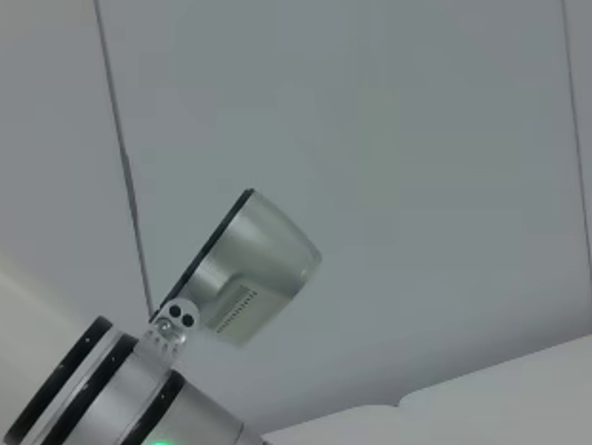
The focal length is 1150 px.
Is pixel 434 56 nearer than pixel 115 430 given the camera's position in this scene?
No

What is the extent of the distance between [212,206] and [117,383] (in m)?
0.383

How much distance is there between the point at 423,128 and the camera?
0.874m

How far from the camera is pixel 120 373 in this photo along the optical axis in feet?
1.465

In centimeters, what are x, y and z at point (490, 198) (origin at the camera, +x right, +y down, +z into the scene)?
(15.3, -1.9, 90.9)

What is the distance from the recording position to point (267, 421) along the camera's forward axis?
86.6 cm

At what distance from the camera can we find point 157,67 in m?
0.787

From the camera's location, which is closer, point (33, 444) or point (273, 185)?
point (33, 444)

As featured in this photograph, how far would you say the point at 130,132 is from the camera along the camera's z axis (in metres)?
0.788

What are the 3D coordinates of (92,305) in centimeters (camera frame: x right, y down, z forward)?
(-14.1, 5.7, 79.9)

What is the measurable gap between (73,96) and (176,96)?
2.80 inches

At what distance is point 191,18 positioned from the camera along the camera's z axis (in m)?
0.790

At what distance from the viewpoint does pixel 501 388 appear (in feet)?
2.849

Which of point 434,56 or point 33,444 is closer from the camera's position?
point 33,444

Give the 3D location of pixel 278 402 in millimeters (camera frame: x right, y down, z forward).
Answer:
(-13, 135, 868)

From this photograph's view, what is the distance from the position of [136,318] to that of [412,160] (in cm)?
24.0

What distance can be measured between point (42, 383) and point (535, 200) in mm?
571

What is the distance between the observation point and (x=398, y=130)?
2.843 ft

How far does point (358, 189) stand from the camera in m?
0.863

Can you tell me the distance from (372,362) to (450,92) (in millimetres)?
217

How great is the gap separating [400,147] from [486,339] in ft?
0.586
